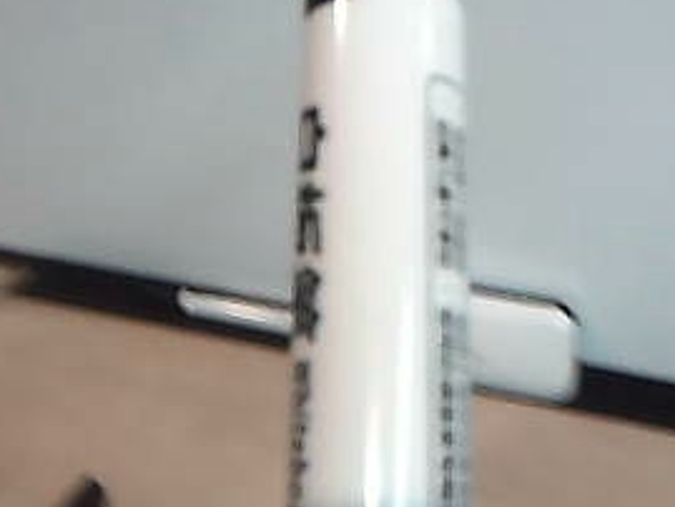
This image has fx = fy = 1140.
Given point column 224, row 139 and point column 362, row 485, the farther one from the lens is point column 224, row 139.
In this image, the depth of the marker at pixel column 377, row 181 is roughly 3.8 in.
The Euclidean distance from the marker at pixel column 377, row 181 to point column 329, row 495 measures 1.0 in.
